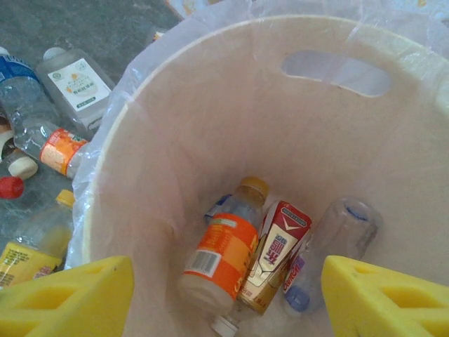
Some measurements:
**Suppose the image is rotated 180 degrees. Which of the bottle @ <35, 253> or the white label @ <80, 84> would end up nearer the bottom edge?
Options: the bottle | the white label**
the white label

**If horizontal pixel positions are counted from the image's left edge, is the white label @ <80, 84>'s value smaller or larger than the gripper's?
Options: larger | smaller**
smaller

